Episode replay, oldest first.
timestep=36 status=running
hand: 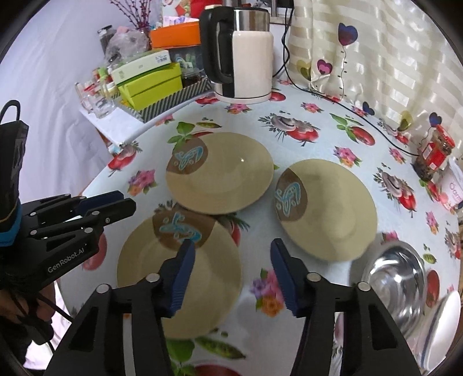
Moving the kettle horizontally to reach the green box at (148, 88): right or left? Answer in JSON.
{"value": "left"}
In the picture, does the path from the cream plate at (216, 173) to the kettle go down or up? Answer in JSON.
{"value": "up"}
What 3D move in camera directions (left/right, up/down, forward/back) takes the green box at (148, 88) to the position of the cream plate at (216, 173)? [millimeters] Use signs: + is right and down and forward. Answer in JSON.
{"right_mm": 181, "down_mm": 233, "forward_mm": -96}
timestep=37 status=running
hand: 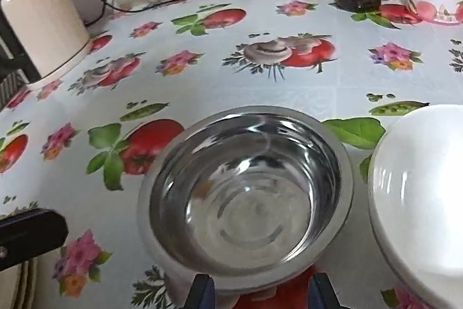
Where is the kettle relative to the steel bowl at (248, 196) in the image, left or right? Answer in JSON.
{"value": "left"}
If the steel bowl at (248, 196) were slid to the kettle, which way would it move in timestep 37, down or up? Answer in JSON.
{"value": "up"}
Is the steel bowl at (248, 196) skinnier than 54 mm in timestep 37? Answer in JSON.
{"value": false}
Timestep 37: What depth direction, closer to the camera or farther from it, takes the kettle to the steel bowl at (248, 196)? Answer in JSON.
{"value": "closer"}
